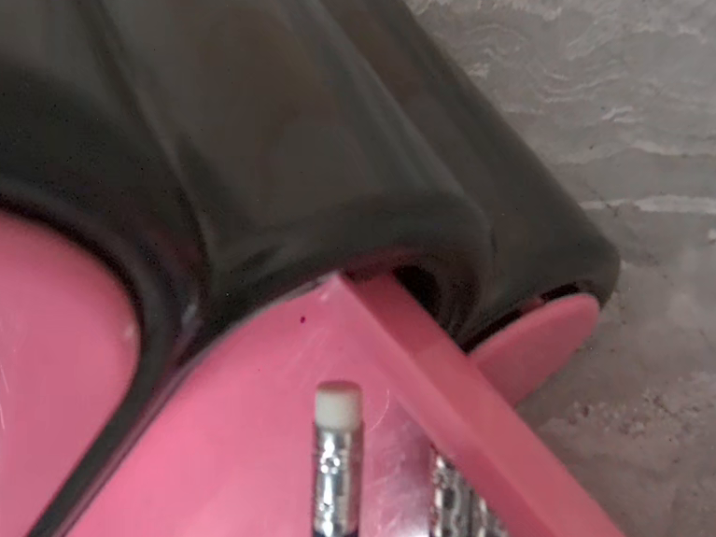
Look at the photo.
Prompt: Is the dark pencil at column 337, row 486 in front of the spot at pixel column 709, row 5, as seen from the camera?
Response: yes

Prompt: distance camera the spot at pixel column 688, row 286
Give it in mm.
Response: 151 mm

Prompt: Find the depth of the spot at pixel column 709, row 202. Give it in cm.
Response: 14.9 cm

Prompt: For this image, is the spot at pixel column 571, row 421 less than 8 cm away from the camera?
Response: no

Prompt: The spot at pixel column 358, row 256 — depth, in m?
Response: 0.075 m

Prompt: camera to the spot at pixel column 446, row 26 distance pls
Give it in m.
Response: 0.200 m

